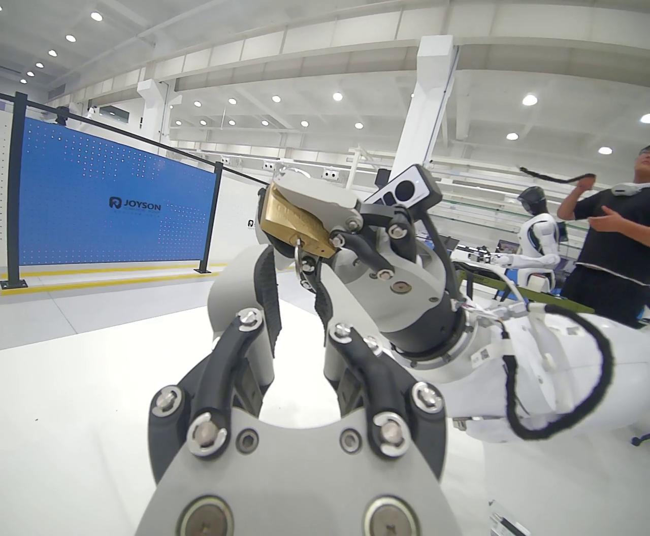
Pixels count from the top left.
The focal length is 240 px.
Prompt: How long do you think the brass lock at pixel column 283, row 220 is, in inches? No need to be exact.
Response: 2in

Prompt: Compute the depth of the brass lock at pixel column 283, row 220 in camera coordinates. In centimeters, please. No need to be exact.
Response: 12cm

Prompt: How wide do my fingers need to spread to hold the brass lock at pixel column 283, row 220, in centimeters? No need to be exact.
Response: 2cm

